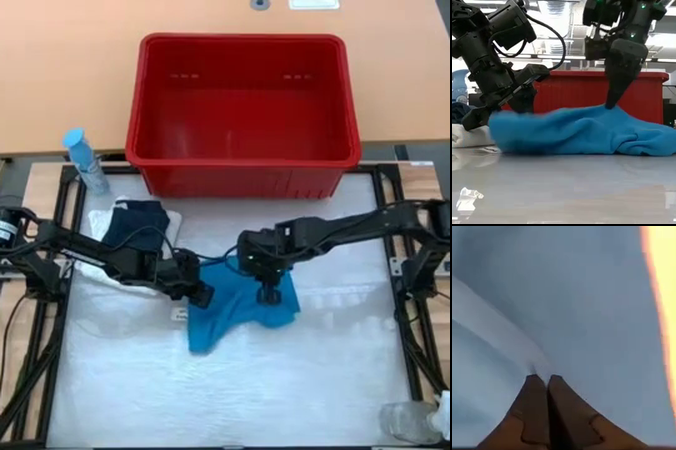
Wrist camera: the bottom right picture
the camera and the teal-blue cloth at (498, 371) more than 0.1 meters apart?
yes

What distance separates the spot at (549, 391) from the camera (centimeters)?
approx. 9.0 centimeters

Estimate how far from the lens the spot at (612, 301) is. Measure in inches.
approx. 7.4 inches

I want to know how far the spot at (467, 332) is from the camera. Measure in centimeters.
approx. 15.7 centimeters

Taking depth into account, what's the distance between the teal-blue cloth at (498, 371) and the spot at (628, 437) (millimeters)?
approx. 107 millimeters

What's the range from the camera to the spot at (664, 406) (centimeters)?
approx. 19.1 centimeters

